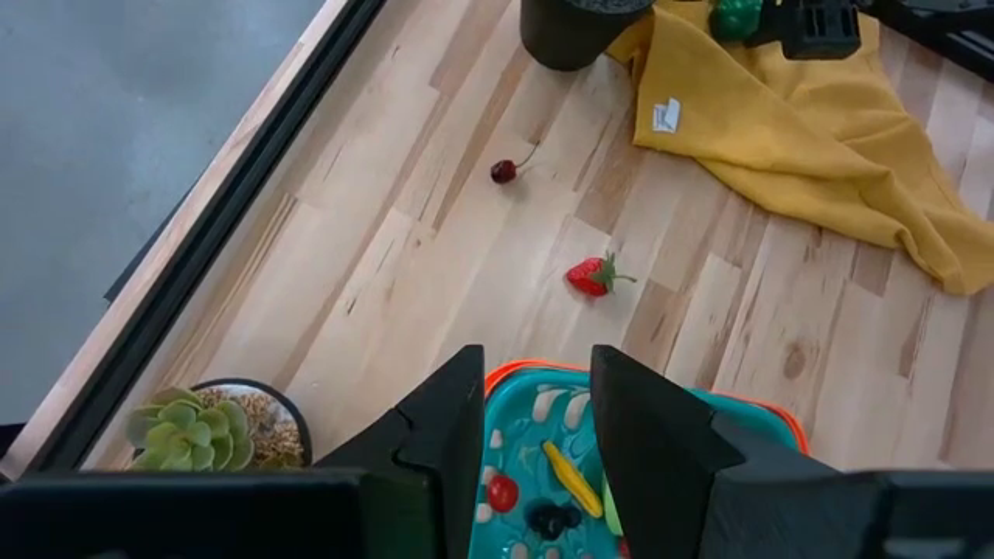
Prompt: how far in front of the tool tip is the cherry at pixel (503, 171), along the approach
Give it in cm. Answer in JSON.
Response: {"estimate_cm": 33.3}

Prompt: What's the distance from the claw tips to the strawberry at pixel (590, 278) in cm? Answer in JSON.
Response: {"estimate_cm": 30.1}

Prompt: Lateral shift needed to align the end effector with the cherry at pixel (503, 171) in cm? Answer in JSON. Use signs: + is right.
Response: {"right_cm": -0.8}

